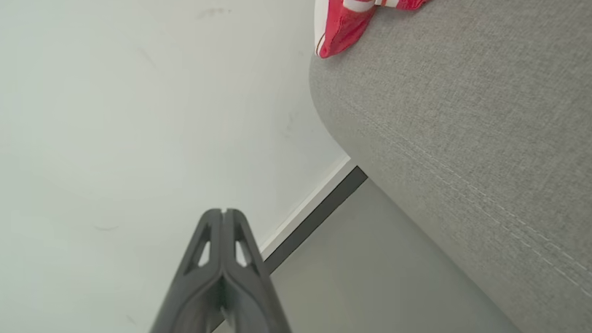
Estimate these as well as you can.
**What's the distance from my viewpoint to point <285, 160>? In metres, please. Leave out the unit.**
0.676

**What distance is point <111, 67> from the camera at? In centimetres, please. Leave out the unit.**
50.3

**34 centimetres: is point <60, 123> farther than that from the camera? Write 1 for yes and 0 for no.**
1

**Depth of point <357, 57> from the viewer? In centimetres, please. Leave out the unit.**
34.6

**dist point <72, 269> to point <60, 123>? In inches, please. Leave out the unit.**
12.4

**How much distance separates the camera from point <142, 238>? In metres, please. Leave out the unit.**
0.652

